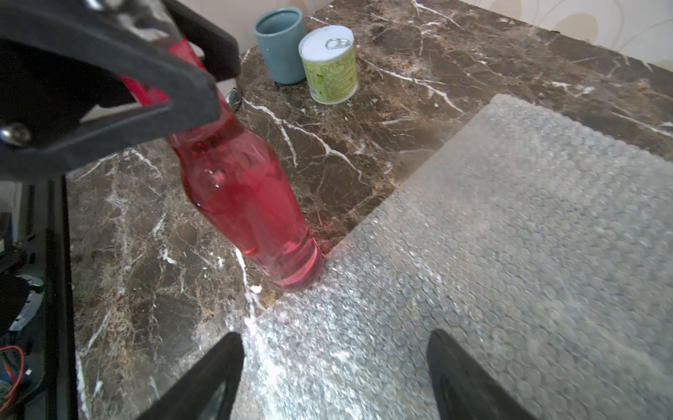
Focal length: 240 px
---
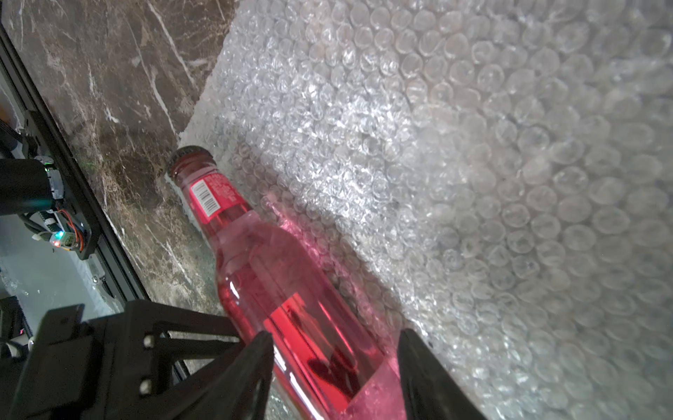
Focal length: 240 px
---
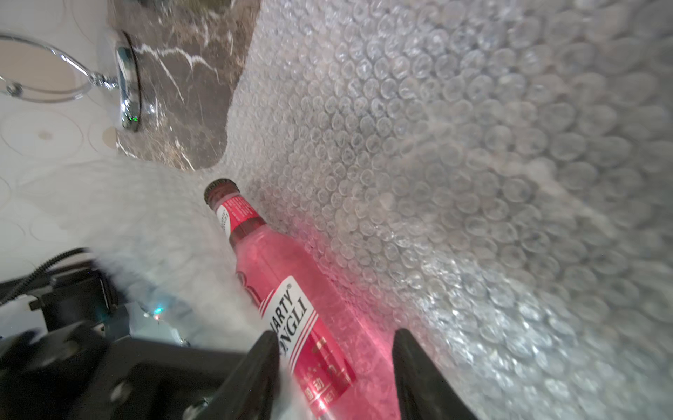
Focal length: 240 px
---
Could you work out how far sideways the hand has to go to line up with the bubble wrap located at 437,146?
right: 5.0 cm
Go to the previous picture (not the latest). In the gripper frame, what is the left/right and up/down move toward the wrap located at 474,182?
right: 6.3 cm, up: 4.9 cm
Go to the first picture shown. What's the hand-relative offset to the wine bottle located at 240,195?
left: 5.0 cm, up: 3.9 cm, forward: 4.9 cm
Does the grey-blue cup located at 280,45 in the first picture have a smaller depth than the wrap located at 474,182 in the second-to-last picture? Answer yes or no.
no
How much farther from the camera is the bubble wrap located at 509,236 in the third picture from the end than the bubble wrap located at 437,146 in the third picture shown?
10.3 cm
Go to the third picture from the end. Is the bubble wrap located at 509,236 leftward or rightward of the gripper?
right
